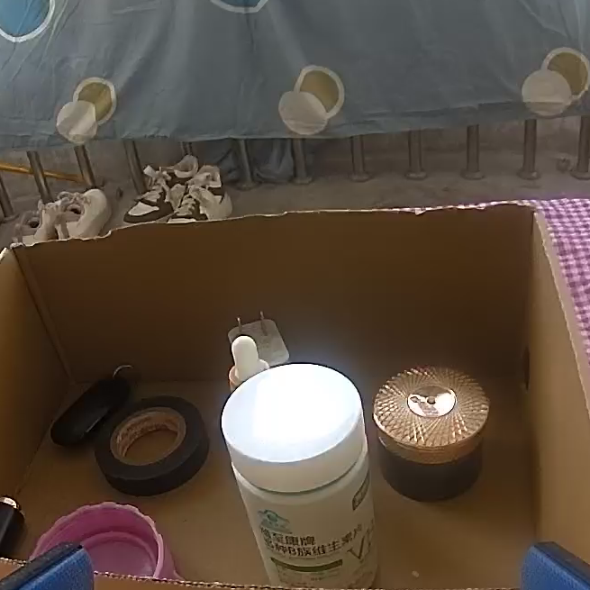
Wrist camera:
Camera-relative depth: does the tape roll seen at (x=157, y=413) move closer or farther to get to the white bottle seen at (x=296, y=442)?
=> closer
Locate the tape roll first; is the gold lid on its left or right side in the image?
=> right
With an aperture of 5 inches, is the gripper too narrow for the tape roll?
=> No
